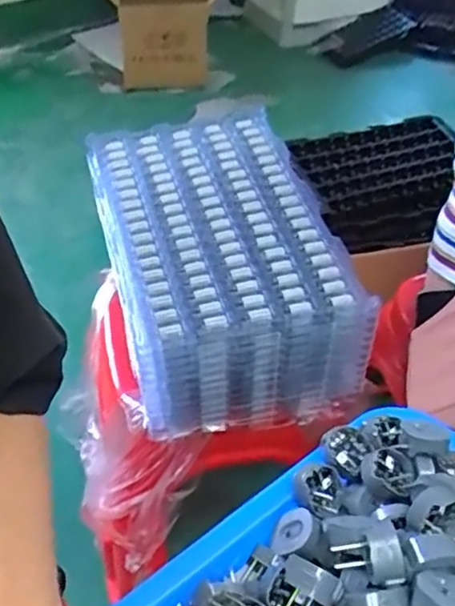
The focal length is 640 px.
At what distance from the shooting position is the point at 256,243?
2.283 feet

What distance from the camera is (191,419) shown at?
0.679 metres

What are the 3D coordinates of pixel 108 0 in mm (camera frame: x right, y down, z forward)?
(-403, -1019, 2202)

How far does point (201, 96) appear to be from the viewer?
2.249m

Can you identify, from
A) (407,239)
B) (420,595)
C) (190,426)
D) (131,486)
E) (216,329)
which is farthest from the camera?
(407,239)

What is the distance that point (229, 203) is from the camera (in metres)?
0.739

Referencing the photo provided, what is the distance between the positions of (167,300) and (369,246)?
0.624 meters

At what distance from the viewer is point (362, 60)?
91.13 inches

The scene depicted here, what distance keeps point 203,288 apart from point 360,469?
0.316m

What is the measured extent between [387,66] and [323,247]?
1623 mm

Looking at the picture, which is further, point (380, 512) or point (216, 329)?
point (216, 329)

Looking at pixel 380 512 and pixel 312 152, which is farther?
pixel 312 152

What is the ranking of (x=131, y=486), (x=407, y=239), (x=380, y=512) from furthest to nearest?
(x=407, y=239)
(x=131, y=486)
(x=380, y=512)

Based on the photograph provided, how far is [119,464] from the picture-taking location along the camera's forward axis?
78.8 cm

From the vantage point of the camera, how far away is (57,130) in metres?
1.558

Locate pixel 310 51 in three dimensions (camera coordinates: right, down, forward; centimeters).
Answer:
(33.9, -103.8, 274.8)

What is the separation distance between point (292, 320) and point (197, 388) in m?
0.119

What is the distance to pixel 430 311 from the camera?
2.645 feet

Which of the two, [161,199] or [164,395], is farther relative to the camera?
[161,199]

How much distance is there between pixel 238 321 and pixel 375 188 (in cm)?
69.7

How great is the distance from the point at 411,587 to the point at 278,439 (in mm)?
476

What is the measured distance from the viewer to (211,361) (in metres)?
0.609

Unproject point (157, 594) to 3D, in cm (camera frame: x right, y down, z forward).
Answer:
(-3.6, 14.9, 31.7)
